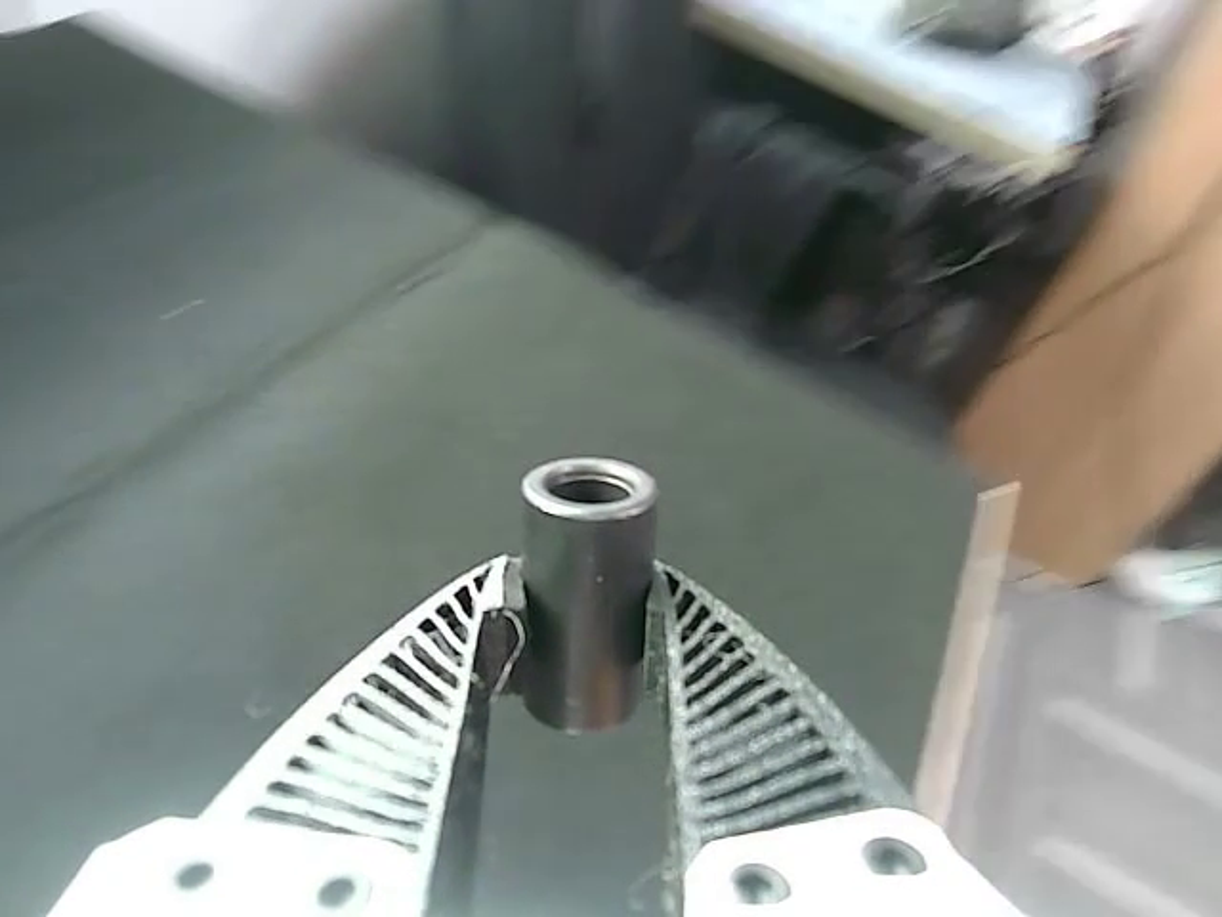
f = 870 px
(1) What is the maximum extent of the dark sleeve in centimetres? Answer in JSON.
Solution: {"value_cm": 4}
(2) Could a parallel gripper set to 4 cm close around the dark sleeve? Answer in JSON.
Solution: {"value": true}
